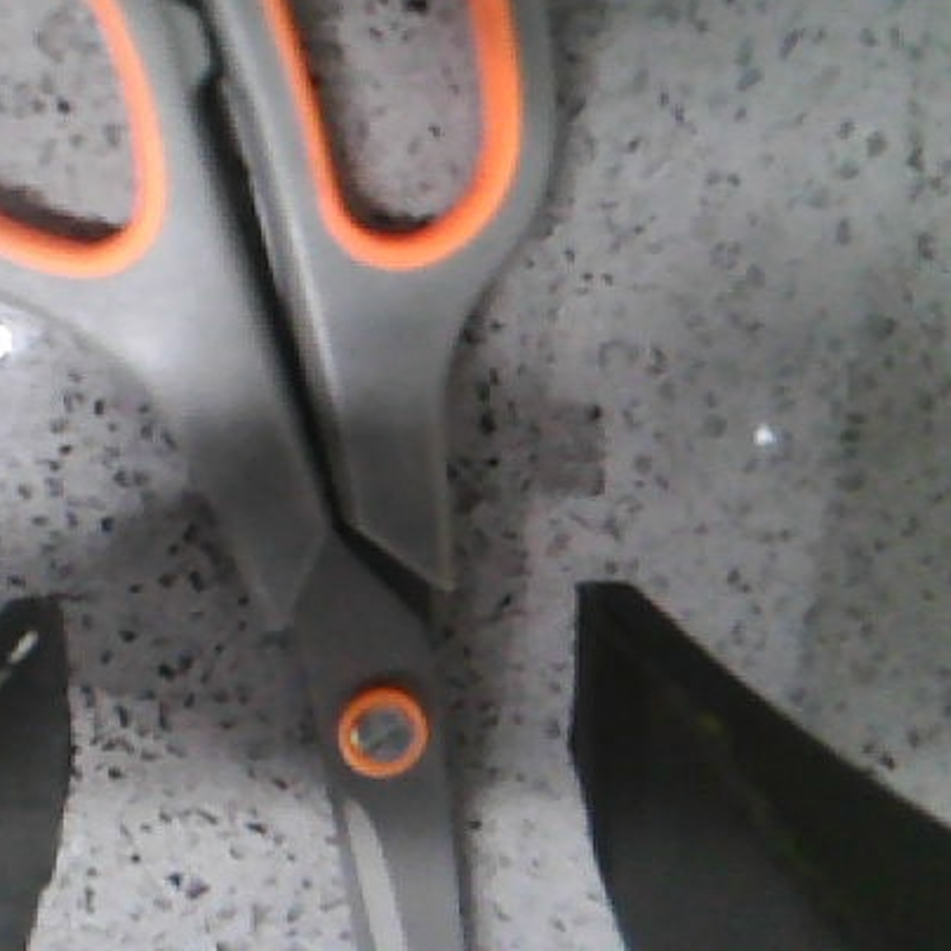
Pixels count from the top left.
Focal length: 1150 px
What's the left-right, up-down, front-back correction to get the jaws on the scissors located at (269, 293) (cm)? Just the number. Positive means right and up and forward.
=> -0.6, 3.3, 2.5
